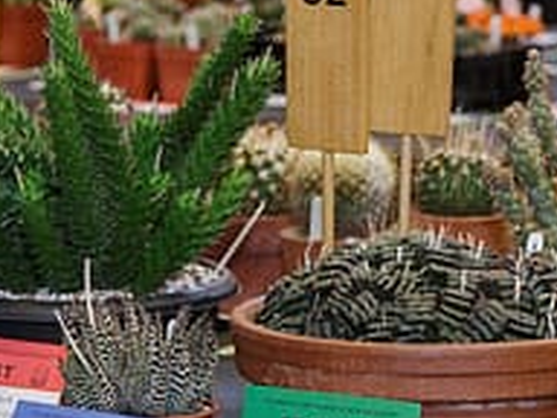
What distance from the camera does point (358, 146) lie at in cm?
318

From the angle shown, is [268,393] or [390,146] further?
[390,146]

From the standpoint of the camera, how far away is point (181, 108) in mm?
3182

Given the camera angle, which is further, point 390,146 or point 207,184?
point 390,146

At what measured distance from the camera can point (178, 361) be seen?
2824 millimetres

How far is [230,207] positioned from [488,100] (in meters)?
2.27

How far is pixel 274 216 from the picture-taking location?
12.8 feet

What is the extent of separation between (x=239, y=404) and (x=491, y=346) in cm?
61

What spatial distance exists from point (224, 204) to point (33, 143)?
0.65ft

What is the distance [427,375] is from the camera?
2762mm

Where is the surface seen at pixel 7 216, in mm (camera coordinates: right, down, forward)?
(-266, 7, 3129)

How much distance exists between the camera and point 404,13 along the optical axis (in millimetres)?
3132

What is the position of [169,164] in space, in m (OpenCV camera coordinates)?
(-0.11, -0.05, 3.20)

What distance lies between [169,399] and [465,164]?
3.53 feet

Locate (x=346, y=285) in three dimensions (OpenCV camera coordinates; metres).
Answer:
(0.06, 0.07, 2.85)

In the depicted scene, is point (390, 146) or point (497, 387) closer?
point (497, 387)

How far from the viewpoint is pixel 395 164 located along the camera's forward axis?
13.8 feet

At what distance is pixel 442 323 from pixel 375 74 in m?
0.42

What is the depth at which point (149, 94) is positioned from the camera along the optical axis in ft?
18.4

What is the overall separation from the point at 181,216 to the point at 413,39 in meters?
0.29

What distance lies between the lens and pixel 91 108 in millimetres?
3062
